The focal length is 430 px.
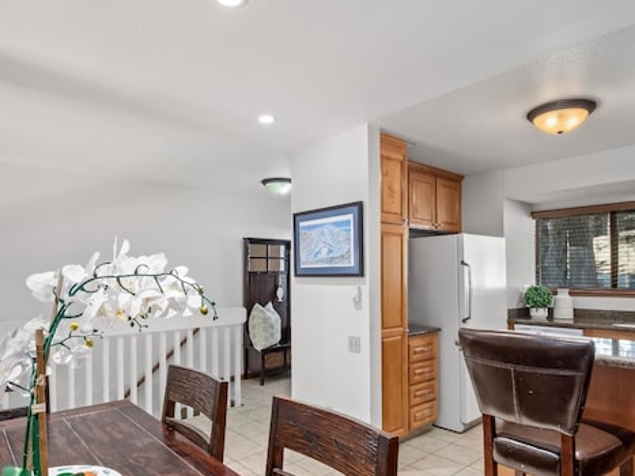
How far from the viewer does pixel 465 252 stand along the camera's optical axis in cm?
365

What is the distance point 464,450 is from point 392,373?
2.64 ft

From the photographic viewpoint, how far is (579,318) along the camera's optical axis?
442 centimetres

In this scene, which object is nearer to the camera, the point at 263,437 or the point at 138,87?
the point at 138,87

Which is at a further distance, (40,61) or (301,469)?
(301,469)

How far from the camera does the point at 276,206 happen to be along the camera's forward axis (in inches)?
246

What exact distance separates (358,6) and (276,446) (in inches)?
66.6

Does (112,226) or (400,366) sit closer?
(400,366)

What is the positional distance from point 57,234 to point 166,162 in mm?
1410

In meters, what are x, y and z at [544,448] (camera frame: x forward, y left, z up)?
(1.47, -0.80, -0.74)

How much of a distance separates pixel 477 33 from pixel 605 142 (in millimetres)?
2269

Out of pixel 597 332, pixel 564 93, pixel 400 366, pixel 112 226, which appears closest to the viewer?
pixel 564 93

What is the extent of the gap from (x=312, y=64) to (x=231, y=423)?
3.10 metres

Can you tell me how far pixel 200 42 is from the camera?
82.4 inches

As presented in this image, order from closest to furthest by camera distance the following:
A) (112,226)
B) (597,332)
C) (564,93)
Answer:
(564,93) < (597,332) < (112,226)

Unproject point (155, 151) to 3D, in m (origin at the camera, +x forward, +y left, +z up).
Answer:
(3.87, 1.44, 0.76)

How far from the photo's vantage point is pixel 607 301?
4348 millimetres

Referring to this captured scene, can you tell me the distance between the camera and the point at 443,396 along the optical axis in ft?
12.1

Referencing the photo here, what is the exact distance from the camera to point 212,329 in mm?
4182

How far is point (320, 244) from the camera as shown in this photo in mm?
3383

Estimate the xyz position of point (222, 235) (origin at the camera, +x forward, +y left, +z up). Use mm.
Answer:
(5636, 1252, 13)

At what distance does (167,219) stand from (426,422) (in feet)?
11.9

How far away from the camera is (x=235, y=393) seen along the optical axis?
4.32 metres
